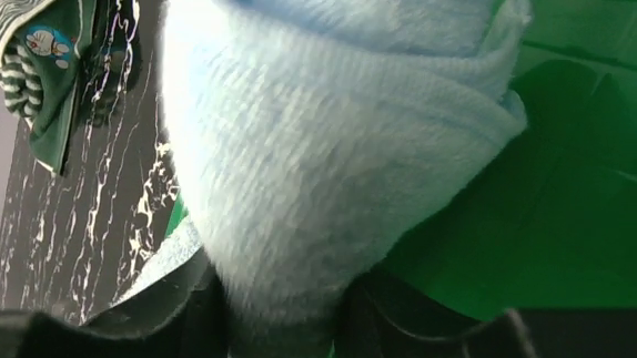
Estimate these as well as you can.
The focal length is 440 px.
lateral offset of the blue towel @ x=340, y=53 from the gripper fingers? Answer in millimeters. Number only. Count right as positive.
12
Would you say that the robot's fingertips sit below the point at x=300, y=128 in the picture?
yes
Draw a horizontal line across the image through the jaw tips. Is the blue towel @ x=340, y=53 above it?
yes
